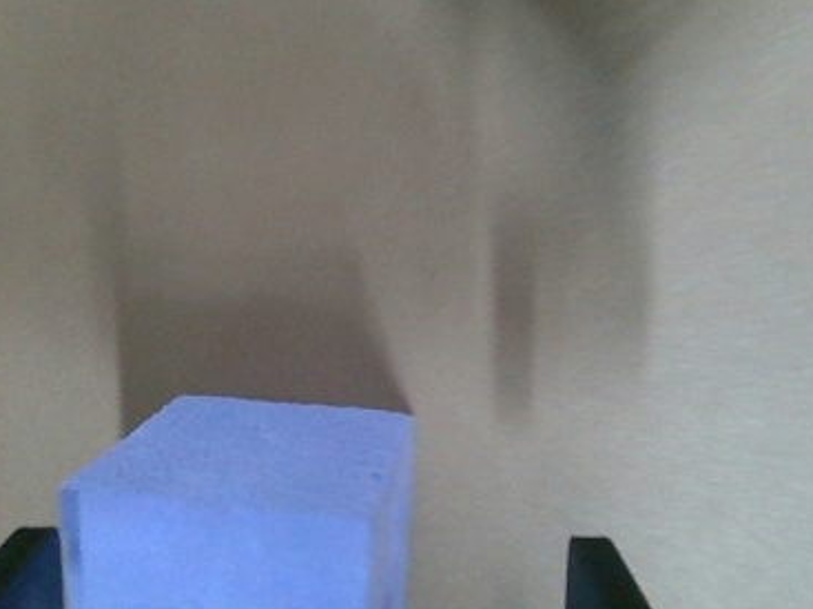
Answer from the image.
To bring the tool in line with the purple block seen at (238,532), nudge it left.
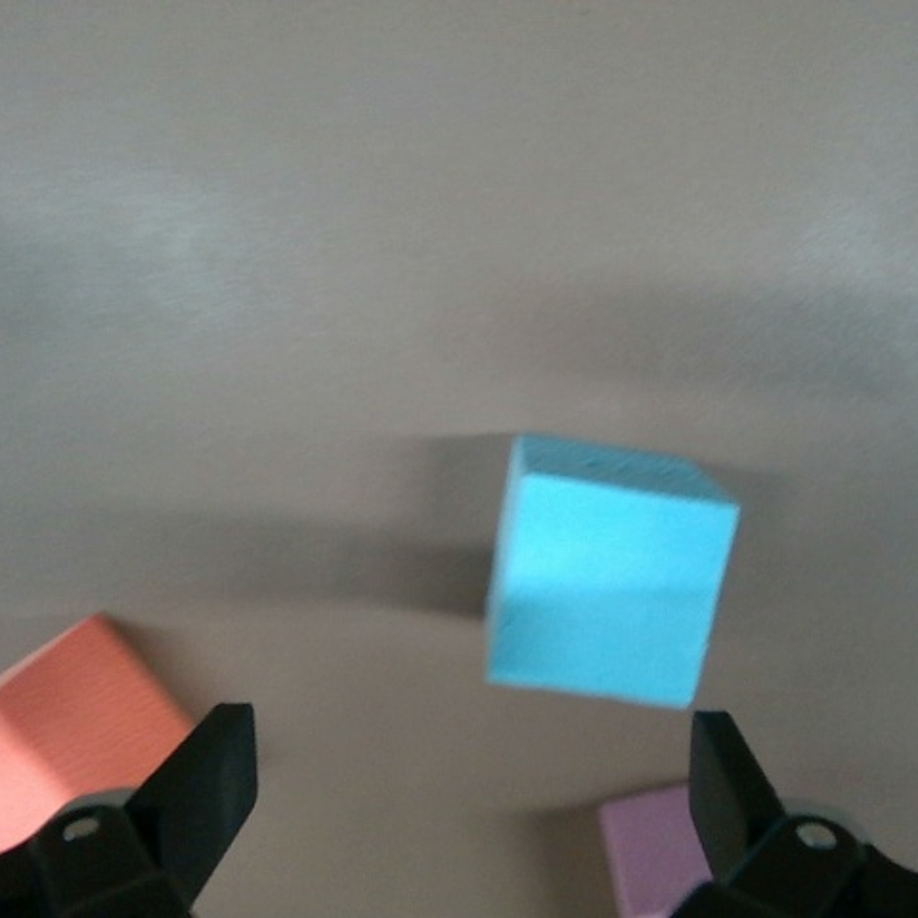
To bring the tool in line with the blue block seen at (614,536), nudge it right.
